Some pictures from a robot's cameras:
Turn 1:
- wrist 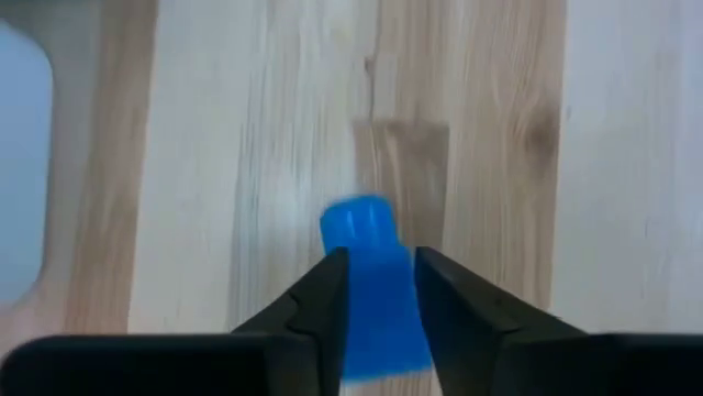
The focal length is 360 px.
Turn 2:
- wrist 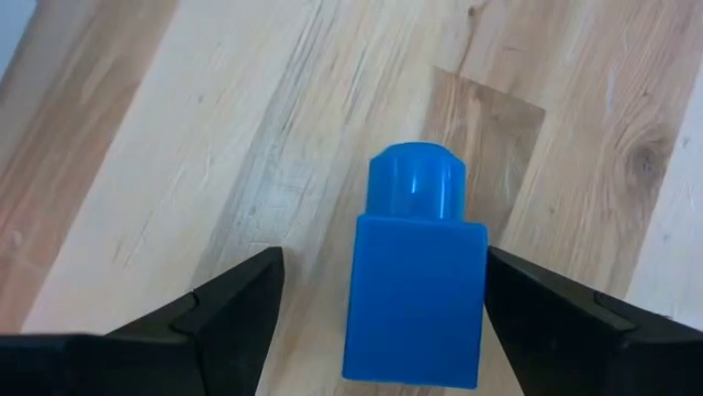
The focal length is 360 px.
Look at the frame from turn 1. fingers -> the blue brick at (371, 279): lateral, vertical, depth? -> 0.4 centimeters to the left, 0.7 centimeters down, 0.2 centimeters forward
